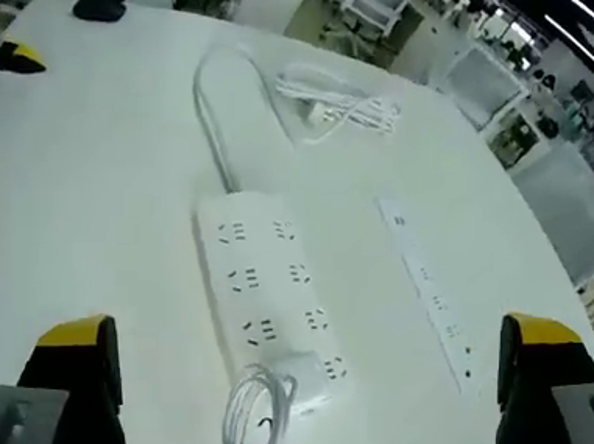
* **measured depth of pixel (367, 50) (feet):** 9
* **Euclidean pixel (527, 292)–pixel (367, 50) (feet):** 9
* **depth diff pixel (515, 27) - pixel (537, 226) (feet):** 8
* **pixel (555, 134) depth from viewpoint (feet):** 6
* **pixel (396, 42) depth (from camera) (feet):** 9
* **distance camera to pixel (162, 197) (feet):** 1
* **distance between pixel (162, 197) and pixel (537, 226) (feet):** 3
